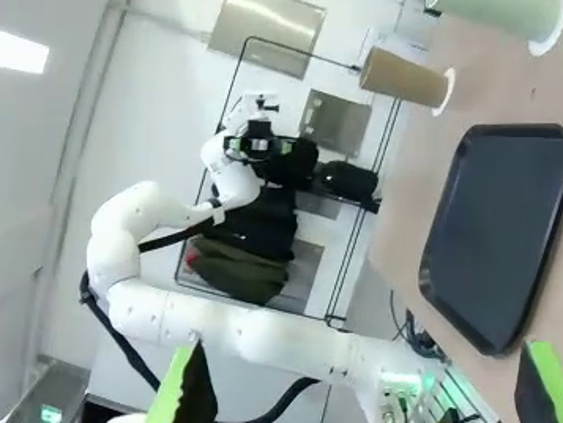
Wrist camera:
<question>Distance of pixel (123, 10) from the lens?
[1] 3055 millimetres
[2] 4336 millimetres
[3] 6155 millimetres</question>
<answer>2</answer>
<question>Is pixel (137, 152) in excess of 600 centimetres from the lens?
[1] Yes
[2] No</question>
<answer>2</answer>
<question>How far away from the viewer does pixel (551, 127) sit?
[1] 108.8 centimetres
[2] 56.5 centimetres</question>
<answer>2</answer>
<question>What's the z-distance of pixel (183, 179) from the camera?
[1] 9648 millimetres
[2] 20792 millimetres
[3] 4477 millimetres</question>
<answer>3</answer>
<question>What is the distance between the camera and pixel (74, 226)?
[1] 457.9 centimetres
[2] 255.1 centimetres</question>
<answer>1</answer>
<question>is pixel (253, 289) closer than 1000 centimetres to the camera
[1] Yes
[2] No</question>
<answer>1</answer>
